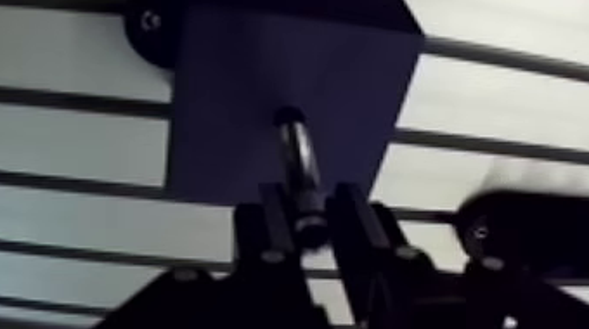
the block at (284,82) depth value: 0.208m
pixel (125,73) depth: 0.278m
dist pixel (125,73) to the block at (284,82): 0.099m
